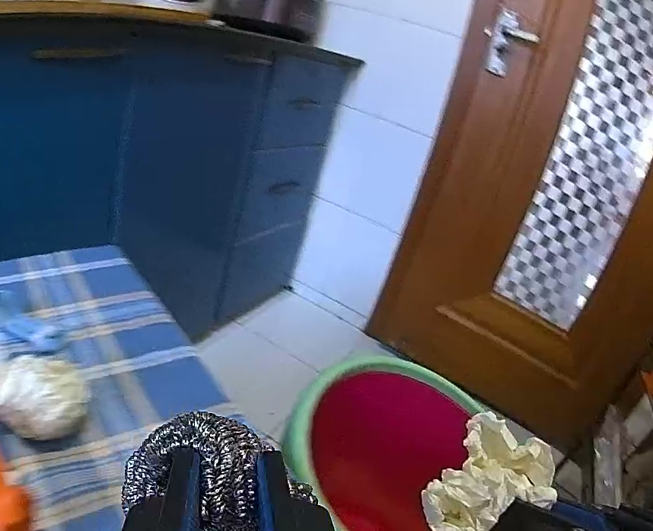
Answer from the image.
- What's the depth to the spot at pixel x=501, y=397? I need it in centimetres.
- 131.0 cm.
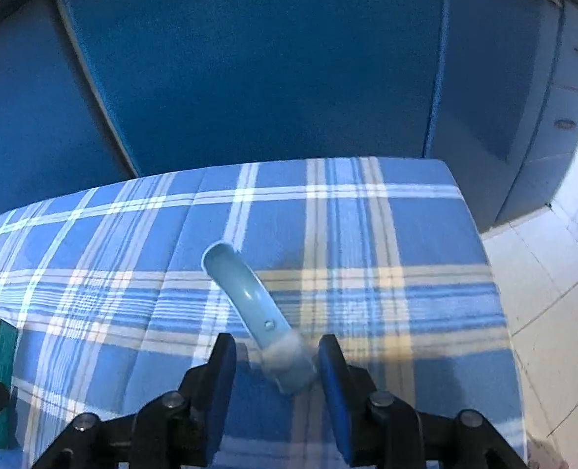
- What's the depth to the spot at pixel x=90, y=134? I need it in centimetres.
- 29.8 cm.
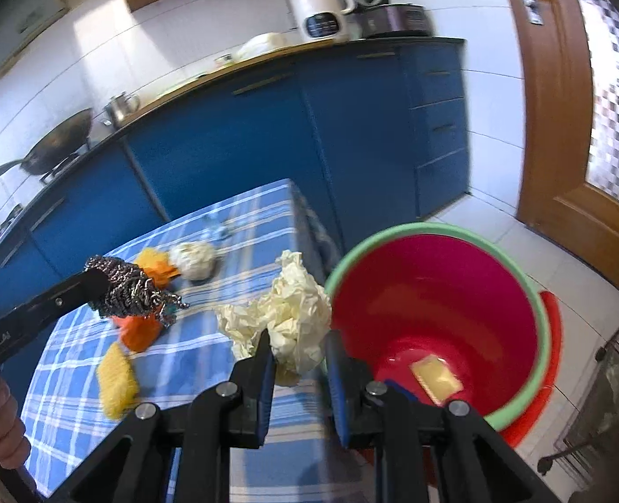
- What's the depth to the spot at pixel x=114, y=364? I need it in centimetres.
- 23.0 cm.
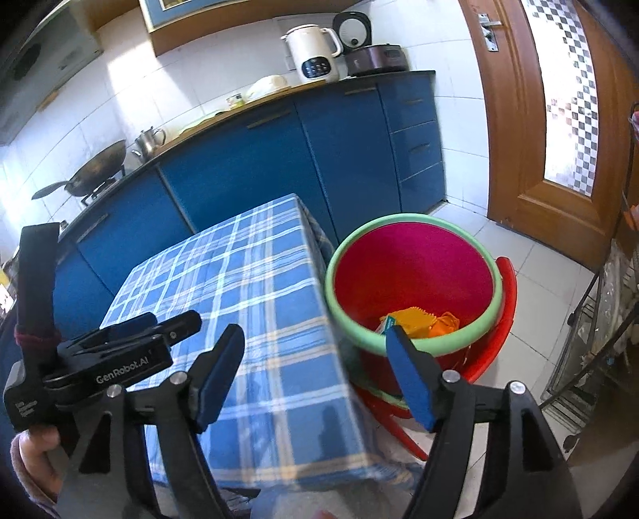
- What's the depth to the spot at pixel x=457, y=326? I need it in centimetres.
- 39.6 cm.
